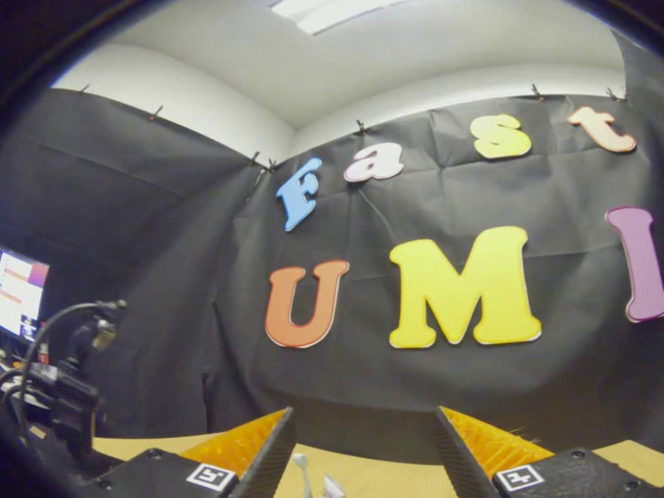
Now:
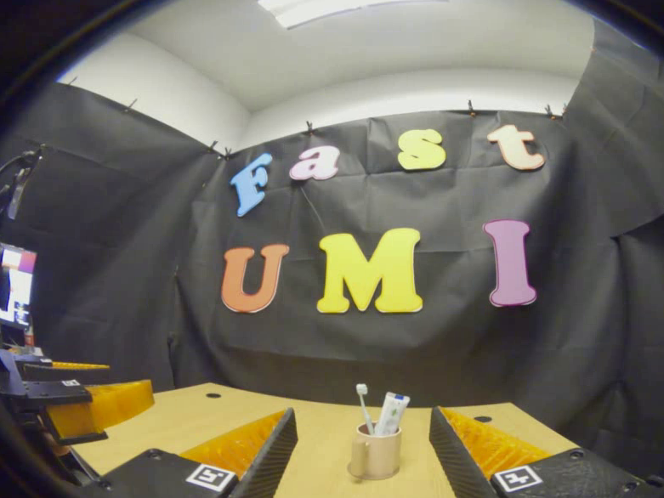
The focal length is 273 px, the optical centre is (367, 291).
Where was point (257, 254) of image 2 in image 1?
[308, 274]
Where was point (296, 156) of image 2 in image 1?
[350, 158]
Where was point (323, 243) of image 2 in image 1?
[395, 254]
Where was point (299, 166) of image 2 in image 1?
[355, 166]
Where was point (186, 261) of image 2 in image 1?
[226, 283]
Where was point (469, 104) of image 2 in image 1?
[534, 89]
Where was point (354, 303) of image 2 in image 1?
[444, 333]
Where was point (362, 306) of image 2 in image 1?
[455, 337]
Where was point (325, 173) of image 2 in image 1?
[387, 171]
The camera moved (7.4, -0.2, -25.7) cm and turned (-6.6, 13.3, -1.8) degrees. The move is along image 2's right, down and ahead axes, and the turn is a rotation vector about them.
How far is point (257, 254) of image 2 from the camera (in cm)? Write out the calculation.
In image 1: (308, 274)
Lens distortion: too large to triangulate
Depth ≈ 104.6 cm
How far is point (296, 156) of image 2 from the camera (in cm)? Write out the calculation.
In image 1: (350, 158)
Lens distortion: too large to triangulate
Depth ≈ 115.0 cm
